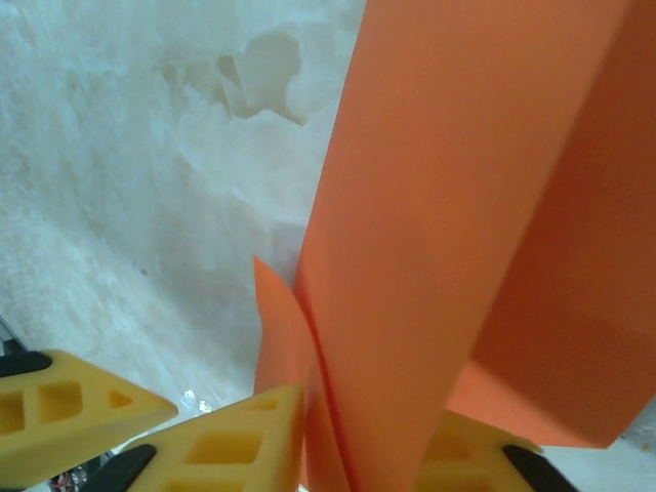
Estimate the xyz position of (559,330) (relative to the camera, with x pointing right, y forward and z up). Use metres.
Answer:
(0.052, 0.091, -0.018)

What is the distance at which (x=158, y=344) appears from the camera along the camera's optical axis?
21.7 cm

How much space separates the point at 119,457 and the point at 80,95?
21.3 cm

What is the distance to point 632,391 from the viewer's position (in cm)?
8.5

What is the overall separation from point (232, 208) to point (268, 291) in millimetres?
36

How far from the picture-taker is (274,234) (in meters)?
0.14

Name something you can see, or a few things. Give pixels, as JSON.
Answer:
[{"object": "paper", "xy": [431, 256]}]

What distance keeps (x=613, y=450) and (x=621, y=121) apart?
0.07 metres

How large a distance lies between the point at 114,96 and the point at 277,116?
0.11 metres

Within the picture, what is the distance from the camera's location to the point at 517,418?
10.1 centimetres

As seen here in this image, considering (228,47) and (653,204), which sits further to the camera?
(228,47)

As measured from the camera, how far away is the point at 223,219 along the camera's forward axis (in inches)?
6.23

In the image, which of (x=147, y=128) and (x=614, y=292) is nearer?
(x=614, y=292)

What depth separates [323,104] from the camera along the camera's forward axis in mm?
118

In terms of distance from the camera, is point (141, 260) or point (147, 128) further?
point (141, 260)

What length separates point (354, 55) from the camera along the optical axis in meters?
0.11

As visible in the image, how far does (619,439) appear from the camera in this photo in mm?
89

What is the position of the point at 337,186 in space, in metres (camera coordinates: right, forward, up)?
(0.003, 0.111, 0.018)
